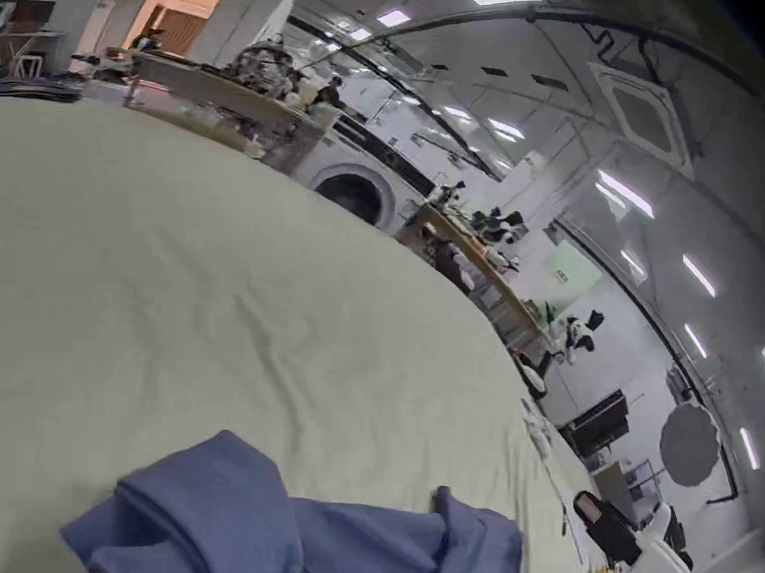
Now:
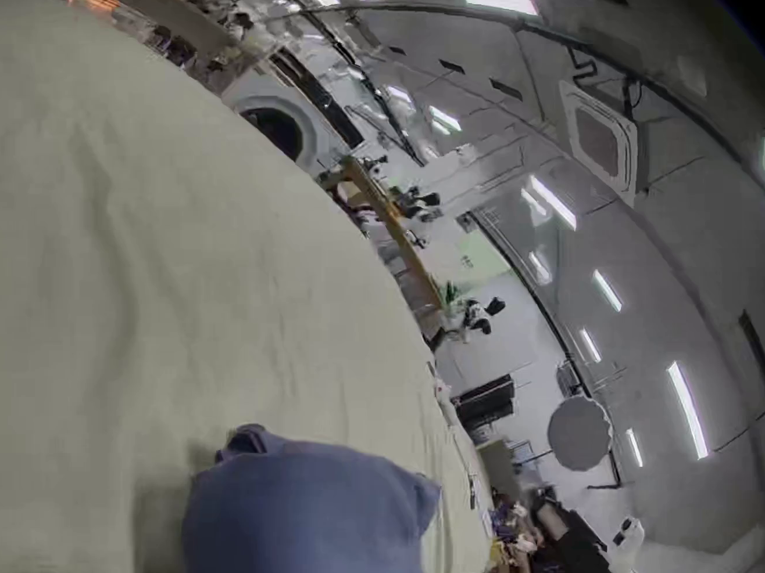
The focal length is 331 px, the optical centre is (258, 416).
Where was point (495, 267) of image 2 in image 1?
[590, 276]
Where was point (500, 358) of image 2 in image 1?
[608, 374]
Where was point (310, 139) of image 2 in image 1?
[387, 197]
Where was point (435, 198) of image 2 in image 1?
[517, 217]
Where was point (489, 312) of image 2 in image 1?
[590, 326]
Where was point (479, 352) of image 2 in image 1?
[586, 371]
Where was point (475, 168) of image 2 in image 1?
[547, 175]
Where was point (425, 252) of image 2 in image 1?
[519, 275]
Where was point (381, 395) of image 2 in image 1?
[454, 439]
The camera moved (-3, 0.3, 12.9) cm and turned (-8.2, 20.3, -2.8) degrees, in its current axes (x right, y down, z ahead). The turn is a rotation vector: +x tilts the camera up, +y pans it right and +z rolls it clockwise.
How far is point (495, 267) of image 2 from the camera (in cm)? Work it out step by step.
Same point in image 1: (590, 276)
Lens distortion: too large to triangulate
Depth by eye ≈ 385.4 cm
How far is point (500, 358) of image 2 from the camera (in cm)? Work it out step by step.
Same point in image 1: (608, 374)
Lens distortion: too large to triangulate
Depth by eye ≈ 367.2 cm
